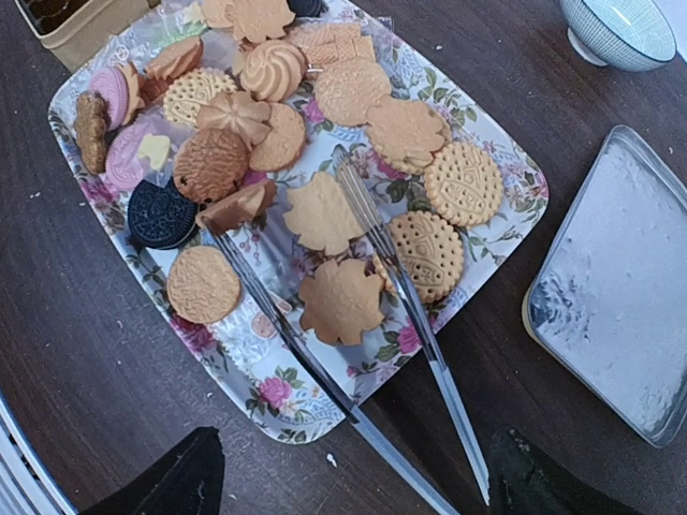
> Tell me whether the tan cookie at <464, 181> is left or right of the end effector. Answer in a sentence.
The answer is right.
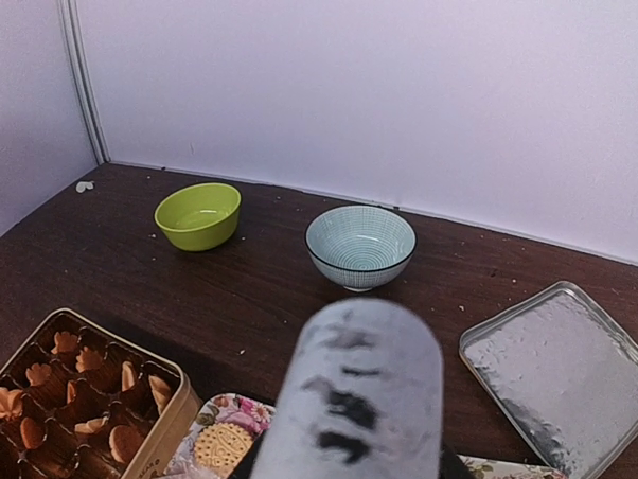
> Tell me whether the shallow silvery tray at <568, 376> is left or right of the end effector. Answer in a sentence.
The answer is right.
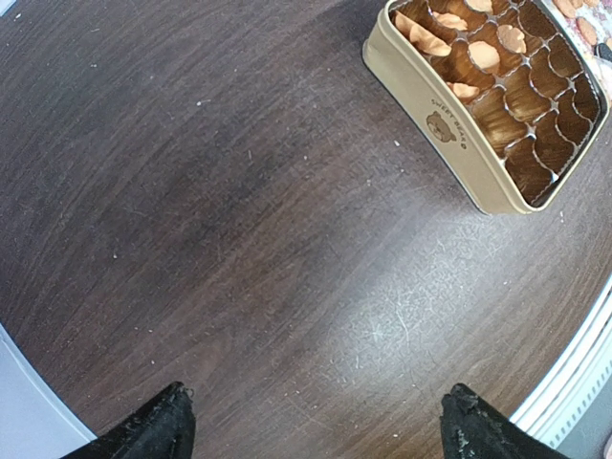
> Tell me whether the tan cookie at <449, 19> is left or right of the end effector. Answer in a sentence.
The answer is right.
